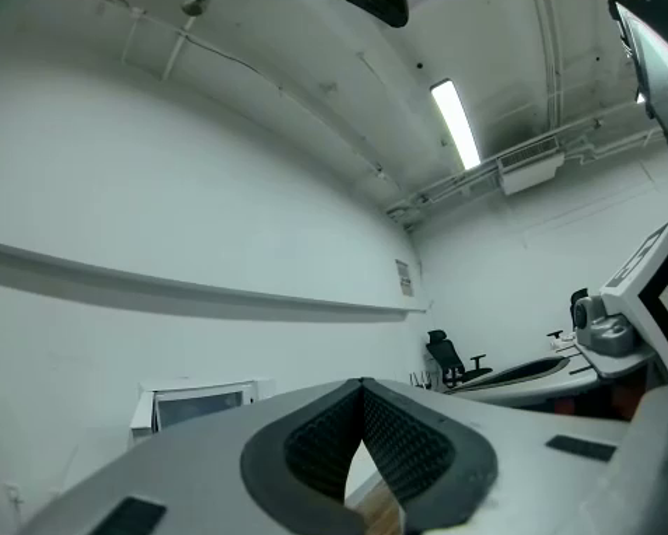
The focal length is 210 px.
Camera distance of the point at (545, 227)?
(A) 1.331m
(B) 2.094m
(B) 2.094m
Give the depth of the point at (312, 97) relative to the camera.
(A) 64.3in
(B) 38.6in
(A) 64.3in
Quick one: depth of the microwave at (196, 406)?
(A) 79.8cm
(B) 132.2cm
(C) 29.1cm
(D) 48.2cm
(D) 48.2cm
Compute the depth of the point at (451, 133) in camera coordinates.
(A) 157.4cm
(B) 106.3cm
(A) 157.4cm
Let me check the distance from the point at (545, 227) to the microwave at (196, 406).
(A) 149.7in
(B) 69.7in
(A) 149.7in
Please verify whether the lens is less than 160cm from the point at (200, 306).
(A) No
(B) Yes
(B) Yes
